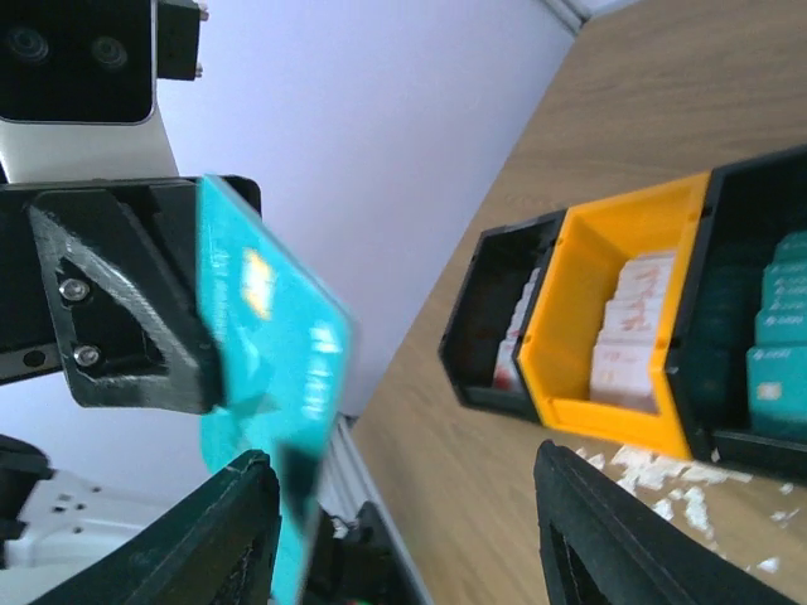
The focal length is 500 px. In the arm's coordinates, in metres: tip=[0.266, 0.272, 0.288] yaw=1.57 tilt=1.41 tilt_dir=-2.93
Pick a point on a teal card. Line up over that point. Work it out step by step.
Teal card: at (281, 330)
Spot straight below the gripper: (408, 474)
Gap right in the picture ≈ 0.009 m (measured parallel to the ground, though from here the point appears left of the landing spot)
Gap up in the picture ≈ 0.011 m
Picture right, in the arm's axes = (cos(yaw), sin(yaw)) = (cos(1.57), sin(1.57)) = (0.001, 1.000)
Picture up, in the arm's axes = (-sin(yaw), cos(yaw)) = (-1.000, 0.001)
Move = gap right * picture right + gap up * picture up = 0.009 * (0.001, 1.000) + 0.011 * (-1.000, 0.001) = (-0.011, 0.009) m
Goal = tip + move = (0.266, 0.272) + (-0.011, 0.009) = (0.255, 0.281) m
Distance to move = sqrt((-0.011)^2 + 0.009^2) = 0.014 m
Lined up to begin with (within 0.02 m)? 0.014 < 0.02, so yes
